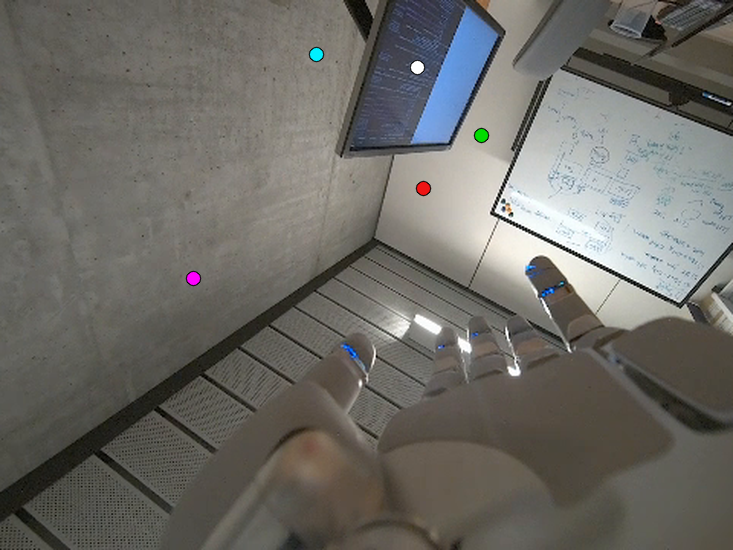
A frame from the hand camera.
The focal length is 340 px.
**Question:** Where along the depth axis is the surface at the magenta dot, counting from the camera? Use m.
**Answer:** 1.42 m

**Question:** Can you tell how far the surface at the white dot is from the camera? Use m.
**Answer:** 0.81 m

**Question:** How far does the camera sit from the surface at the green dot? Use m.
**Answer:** 2.15 m

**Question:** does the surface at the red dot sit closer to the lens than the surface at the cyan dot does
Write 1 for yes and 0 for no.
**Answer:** 0

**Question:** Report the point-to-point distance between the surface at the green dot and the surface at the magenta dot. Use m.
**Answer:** 1.80 m

